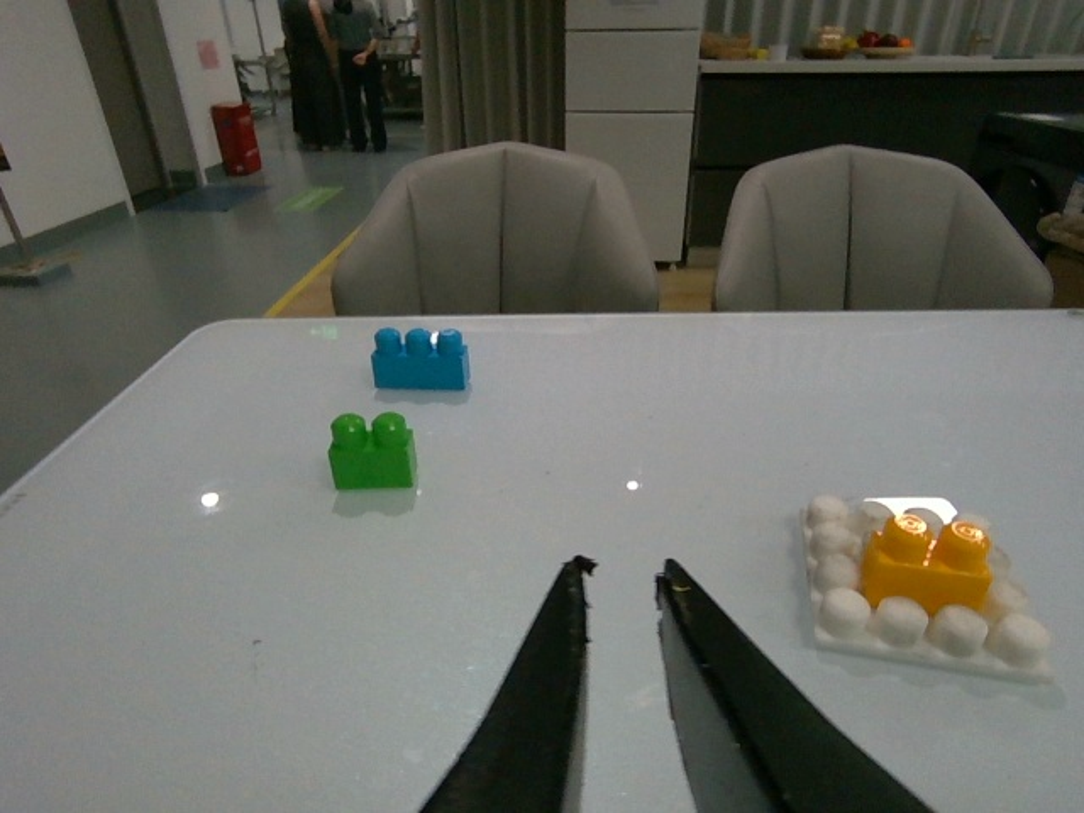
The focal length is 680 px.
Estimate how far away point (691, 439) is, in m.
0.62
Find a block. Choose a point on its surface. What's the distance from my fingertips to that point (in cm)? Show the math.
Where the fingertips would meet: at (601, 559), depth ≈ 10.2 cm
Block: at (419, 363), depth ≈ 68.8 cm
Ahead = object depth - fingertip depth = 68.8 - 10.2 = 58.6 cm
Right of the fingertips ≈ -13.4 cm
Down from the fingertips ≈ -7.6 cm
Straight-line distance = √(ahead² + right² + down²) = √(58.6² + (-13.4)² + (-7.6)²) = 60.6 cm
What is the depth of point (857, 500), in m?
0.53
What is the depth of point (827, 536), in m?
0.46
